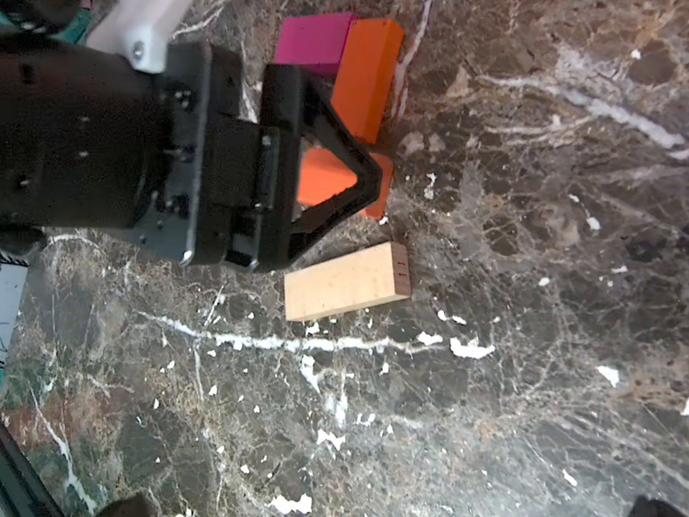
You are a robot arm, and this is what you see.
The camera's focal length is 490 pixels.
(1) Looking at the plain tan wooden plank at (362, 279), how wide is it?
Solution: 26mm
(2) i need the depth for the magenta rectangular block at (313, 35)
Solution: 292mm
